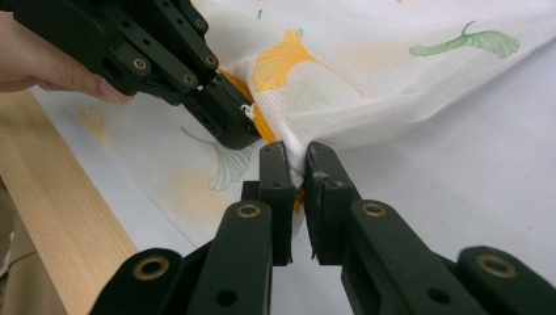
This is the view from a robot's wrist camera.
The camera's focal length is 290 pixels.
Can you tell how far the bag at x=340, y=112 is from the camera? In centimeters, please. No need to be exact.
Answer:
13 centimetres.
Compare pixel x=408, y=214 with pixel x=71, y=36: which one is closer to the camera?
Answer:
Pixel x=71, y=36.
Work out whether pixel x=194, y=97 or pixel x=378, y=204 is the more distant one.
Answer:
Pixel x=194, y=97.
What's the camera depth reading for pixel x=395, y=108? In centimeters, please. No need to be exact.
Answer:
14 centimetres.
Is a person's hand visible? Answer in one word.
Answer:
Yes
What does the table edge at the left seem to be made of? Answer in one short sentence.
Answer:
It seems to be made of light-colored wood.
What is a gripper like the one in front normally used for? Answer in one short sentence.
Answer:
It is normally used for grasping and holding objects.
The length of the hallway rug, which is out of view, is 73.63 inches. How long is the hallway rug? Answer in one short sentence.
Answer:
The hallway rug is 73.63 inches long.
